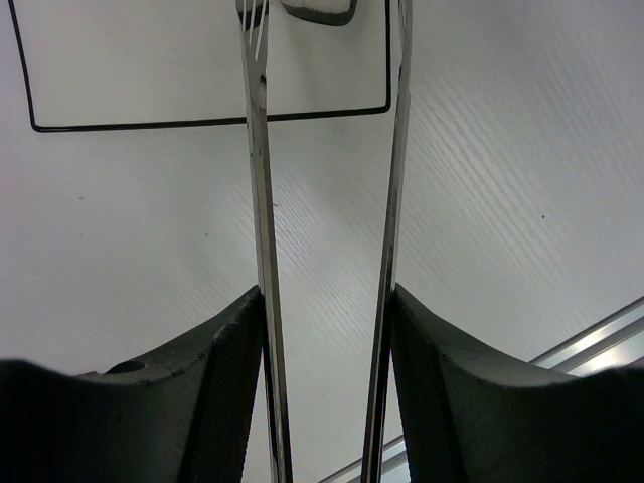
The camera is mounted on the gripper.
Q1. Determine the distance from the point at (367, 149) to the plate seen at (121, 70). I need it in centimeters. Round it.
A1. 16

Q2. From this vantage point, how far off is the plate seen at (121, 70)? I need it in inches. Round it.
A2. 9

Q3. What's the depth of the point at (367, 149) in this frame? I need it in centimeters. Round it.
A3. 25

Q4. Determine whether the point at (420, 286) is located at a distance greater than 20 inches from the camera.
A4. No

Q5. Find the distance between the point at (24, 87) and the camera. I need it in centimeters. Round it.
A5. 25

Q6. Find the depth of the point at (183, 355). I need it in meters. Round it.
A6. 0.08

